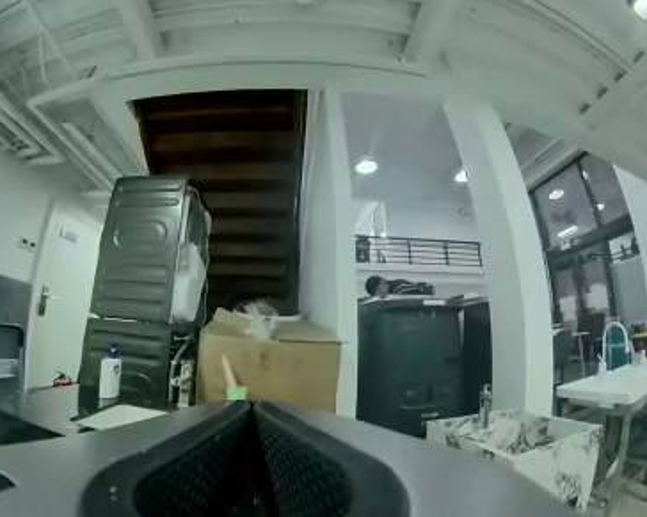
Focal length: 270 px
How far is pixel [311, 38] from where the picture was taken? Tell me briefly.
Pixel [311, 38] sits 1.5 m from the camera.
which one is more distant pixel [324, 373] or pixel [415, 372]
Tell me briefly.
Depth comparison of pixel [324, 373] and pixel [415, 372]: the farther is pixel [415, 372].
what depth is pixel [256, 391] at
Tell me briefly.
Pixel [256, 391] has a depth from the camera of 0.9 m.
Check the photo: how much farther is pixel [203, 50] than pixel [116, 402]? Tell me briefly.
The difference in camera distance, pixel [203, 50] minus pixel [116, 402], is 0.7 m.
